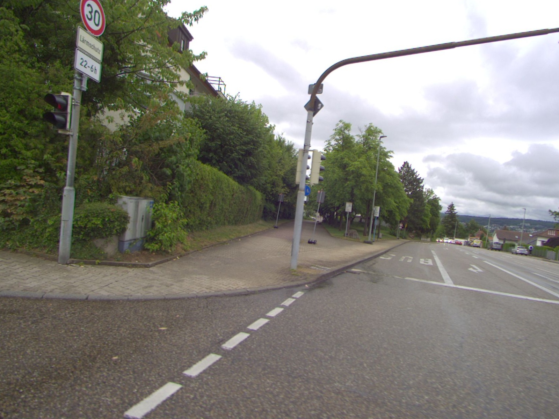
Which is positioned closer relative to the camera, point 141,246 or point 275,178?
point 141,246

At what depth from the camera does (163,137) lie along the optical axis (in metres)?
8.95

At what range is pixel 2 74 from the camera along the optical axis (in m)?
6.93

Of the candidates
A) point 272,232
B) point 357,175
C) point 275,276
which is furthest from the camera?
point 357,175

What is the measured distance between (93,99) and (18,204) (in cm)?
328

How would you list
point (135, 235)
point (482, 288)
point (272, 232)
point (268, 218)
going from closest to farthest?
point (135, 235) → point (482, 288) → point (272, 232) → point (268, 218)

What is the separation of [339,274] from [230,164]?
10375 mm

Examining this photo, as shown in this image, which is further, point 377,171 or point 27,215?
point 377,171

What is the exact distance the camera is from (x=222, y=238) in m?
13.7

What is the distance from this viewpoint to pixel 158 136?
8.86 m

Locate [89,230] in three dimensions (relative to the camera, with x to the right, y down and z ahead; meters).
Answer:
(-3.42, 0.37, 6.37)

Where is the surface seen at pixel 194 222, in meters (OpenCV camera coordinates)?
(-2.79, 0.44, 11.55)

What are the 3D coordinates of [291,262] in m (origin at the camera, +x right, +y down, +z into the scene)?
(0.38, 1.57, 10.62)

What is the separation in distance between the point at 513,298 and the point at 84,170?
11.2m

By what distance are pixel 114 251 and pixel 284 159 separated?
29.9 meters

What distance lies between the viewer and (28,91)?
22.3 ft

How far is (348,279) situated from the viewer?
9.35 meters

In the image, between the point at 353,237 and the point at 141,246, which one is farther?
the point at 353,237

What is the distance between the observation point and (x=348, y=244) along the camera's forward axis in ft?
79.2

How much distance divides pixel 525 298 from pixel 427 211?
71.8 m

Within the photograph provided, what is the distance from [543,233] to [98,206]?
87.0m

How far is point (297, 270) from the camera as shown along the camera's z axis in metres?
9.00

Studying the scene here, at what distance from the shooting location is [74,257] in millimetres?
6182
